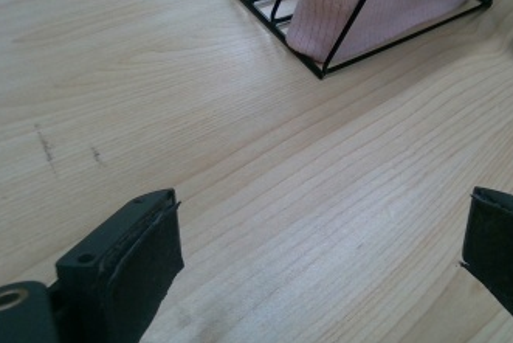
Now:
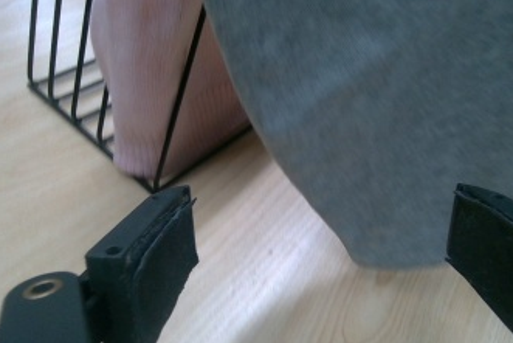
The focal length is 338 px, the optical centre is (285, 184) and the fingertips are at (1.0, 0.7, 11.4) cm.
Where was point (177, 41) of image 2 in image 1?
out of view
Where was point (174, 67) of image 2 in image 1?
out of view
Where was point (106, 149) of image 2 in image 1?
[276, 29]
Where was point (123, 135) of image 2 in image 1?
[304, 9]
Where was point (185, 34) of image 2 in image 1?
out of view
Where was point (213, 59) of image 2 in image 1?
out of view
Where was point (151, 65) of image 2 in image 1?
out of view
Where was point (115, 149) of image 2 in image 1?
[290, 27]
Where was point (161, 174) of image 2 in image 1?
[333, 58]
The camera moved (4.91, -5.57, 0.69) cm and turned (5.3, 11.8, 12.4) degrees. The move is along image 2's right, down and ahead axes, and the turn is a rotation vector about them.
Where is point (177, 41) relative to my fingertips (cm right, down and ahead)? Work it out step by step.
Match in image 1: out of view, so can't triangulate
Estimated depth ≈ 16.3 cm
Right of the camera = (x - centre x) * depth / focal length = (177 - 285) * 16.3 / 338 = -5.2 cm
Down from the camera = (y - centre y) * depth / focal length = (41 - 184) * 16.3 / 338 = -6.9 cm
Offset = (right, down, depth) - fingertips = (-5.2, -6.9, 16.3) - (1.0, 0.7, 11.4) = (-6.2, -7.6, 4.9) cm
Would closing now pinch that exact spot? no
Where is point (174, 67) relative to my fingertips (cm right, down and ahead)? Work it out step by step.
Match in image 1: out of view, so can't triangulate
Estimated depth ≈ 17.4 cm
Right of the camera = (x - centre x) * depth / focal length = (174 - 285) * 17.4 / 338 = -5.7 cm
Down from the camera = (y - centre y) * depth / focal length = (67 - 184) * 17.4 / 338 = -6.0 cm
Offset = (right, down, depth) - fingertips = (-5.7, -6.0, 17.4) - (1.0, 0.7, 11.4) = (-6.7, -6.7, 6.0) cm
Would closing now pinch that exact spot? no
